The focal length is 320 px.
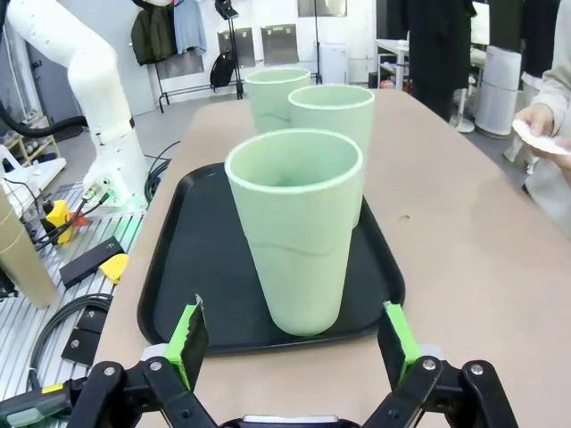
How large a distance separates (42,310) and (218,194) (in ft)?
1.41

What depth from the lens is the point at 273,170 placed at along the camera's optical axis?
0.24 m

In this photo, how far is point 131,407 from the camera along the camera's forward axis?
0.279 ft

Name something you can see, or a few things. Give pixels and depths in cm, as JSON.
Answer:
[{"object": "black tray", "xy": [192, 259], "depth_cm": 36.1}]

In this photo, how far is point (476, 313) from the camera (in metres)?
0.27

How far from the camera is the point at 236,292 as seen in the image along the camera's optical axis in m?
0.32

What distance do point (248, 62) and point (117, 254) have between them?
3749 mm

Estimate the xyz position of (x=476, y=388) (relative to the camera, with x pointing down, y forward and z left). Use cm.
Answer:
(4.8, 7.5, -5.6)

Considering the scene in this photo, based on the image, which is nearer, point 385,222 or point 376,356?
point 376,356

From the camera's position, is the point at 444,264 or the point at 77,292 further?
the point at 77,292

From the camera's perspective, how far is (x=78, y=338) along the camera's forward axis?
42.4 cm

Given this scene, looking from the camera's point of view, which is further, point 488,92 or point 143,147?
point 143,147

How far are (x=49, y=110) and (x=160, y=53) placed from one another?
82.02 inches

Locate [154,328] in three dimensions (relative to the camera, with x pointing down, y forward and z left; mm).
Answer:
(100, 284, 127)

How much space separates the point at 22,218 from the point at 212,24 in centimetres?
360.5

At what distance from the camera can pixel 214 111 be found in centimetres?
78.6

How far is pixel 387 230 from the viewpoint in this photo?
0.38m

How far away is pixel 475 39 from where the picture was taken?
2326 millimetres
